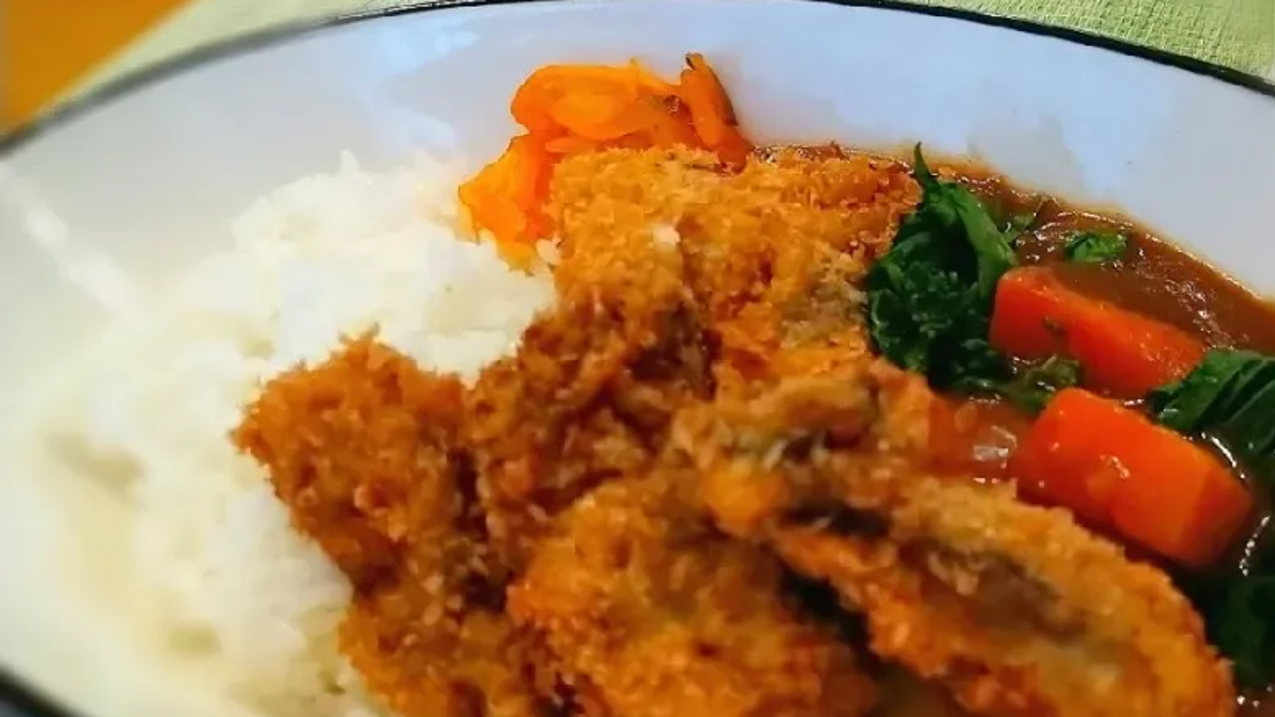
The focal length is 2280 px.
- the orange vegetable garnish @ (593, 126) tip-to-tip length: 5.1 cm.
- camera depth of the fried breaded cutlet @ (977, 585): 28.6 cm.
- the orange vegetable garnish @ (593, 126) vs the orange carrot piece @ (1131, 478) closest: The orange carrot piece.
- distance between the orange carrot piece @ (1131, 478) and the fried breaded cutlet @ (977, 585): 5.2 cm.
